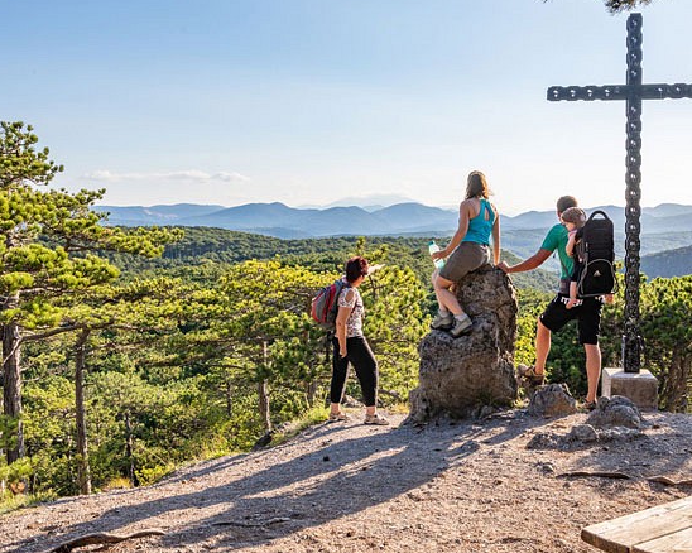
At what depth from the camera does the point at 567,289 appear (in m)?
5.80

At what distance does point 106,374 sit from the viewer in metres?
31.8

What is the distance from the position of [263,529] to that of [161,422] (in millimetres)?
29071

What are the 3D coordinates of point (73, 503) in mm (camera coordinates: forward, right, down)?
(5662, -2457, 2045)

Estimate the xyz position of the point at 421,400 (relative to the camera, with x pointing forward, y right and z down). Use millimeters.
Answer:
(6444, 803, 1317)

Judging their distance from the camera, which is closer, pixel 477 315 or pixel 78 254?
pixel 477 315

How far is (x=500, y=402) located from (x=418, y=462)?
1582mm

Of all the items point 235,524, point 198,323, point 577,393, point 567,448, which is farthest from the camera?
point 198,323

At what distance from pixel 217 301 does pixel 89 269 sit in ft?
17.7

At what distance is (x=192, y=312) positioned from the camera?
50.3 feet

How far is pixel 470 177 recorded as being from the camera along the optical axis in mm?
5849

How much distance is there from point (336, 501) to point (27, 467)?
9.58 meters

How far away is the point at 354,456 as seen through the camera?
564cm

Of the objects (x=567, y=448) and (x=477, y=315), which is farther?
(x=477, y=315)

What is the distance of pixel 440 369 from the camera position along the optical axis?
6.29m

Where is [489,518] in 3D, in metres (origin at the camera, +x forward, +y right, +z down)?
(3.80, 0.89, 1.50)

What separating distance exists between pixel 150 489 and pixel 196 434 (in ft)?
81.4

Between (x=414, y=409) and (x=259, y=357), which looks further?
(x=259, y=357)

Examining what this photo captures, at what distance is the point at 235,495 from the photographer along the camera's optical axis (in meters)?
4.84

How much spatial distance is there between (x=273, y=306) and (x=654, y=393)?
11.5 m

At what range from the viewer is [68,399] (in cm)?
2812

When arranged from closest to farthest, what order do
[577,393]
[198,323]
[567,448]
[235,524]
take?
[235,524]
[567,448]
[577,393]
[198,323]

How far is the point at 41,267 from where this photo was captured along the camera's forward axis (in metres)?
10.2
